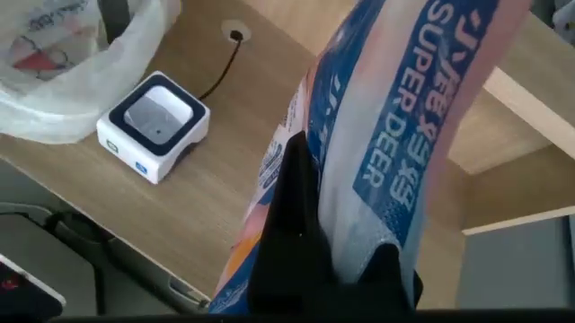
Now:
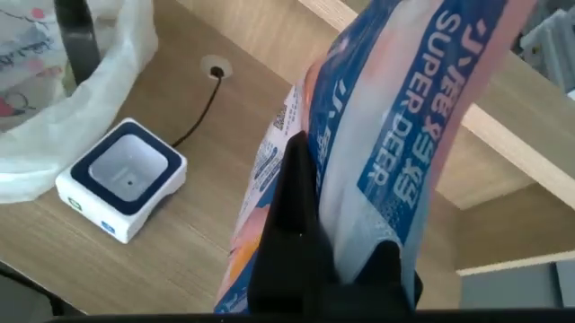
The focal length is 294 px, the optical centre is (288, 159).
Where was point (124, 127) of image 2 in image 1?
[154, 79]
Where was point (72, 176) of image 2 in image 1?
[110, 120]
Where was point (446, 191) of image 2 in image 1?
[456, 157]
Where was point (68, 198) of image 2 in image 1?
[107, 141]
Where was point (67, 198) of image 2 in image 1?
[106, 141]
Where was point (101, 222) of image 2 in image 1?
[135, 163]
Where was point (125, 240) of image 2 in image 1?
[155, 181]
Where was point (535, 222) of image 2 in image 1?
[543, 183]
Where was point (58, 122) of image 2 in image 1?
[97, 71]
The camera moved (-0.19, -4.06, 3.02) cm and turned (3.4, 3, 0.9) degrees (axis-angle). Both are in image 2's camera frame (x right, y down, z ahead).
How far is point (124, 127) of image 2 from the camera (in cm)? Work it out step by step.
In image 1: (154, 79)
Lens distortion: small
With the camera's turn undone = (154, 79) rotated by (-3.4, -3, -0.9) degrees = (136, 98)
Disparity in y = 98 - 127 = -29 px
Pixels from centre = 98 - 159 = -61 px
Depth = (focal length * move down - pixels from centre * move ahead) / disparity = (294 * (-4.06) - (-61) * 3.02) / (-29) = (-1193.64 - (-184.22)) / (-29) = -1009.42 / (-29) = 34.8 cm
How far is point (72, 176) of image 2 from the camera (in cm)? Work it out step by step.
In image 1: (110, 120)
Lens distortion: small
With the camera's turn undone = (110, 120) rotated by (-3.4, -3, -0.9) degrees = (89, 140)
Disparity in y = 140 - 176 = -36 px
Pixels from centre = 140 - 159 = -19 px
Depth = (focal length * move down - pixels from centre * move ahead) / disparity = (294 * (-4.06) - (-19) * 3.02) / (-36) = (-1193.64 - (-57.38)) / (-36) = -1136.26 / (-36) = 31.6 cm
